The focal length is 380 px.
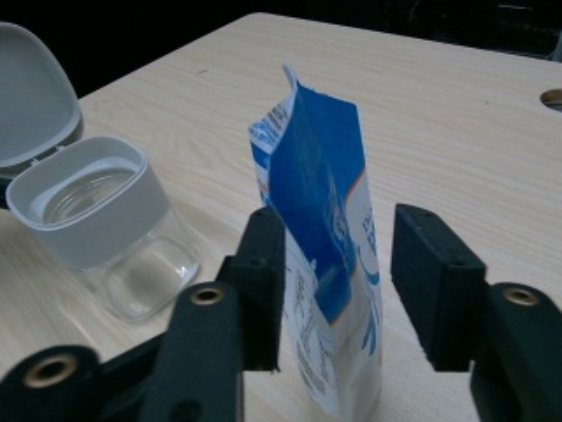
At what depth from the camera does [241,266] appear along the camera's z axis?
0.238 ft

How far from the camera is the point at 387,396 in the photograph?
21.1cm

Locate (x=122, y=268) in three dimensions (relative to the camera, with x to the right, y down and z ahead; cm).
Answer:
(-10.1, 3.6, 25.0)

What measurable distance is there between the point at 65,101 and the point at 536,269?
13.24 inches

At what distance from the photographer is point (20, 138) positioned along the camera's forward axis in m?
0.251

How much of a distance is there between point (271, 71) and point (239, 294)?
0.498 metres

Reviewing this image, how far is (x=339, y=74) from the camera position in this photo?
1.598 feet

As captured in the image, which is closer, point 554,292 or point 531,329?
point 531,329

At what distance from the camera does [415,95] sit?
424 mm

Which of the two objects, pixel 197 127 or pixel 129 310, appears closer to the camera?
pixel 129 310

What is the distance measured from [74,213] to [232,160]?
0.551 feet

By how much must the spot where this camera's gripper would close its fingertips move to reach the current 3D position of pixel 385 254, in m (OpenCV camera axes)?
(0.062, 0.023, 0.168)

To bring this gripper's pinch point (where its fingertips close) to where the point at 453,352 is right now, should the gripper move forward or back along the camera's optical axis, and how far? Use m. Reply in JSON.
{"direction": "back", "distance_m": 0.036}

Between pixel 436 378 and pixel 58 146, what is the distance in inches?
10.94

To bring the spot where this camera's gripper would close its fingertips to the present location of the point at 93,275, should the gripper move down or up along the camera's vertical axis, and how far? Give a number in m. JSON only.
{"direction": "down", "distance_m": 0.030}

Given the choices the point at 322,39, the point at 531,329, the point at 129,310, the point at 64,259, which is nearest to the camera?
the point at 531,329

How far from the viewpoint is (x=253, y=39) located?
0.614 m

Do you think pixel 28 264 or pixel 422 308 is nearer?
pixel 422 308

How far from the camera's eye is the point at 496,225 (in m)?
0.280

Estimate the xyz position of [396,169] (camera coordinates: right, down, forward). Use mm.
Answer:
(106, -38, 343)

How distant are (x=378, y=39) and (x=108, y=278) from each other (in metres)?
0.489

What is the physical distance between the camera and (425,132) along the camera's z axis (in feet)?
1.230

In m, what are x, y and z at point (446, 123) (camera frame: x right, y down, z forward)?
(0.170, -0.089, 0.378)

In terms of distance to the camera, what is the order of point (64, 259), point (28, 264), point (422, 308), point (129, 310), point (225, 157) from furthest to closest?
point (225, 157)
point (28, 264)
point (129, 310)
point (64, 259)
point (422, 308)

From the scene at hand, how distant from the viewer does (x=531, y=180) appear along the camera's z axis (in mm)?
306

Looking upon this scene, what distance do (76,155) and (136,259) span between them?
3.14 inches

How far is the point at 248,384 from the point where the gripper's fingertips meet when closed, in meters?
0.157
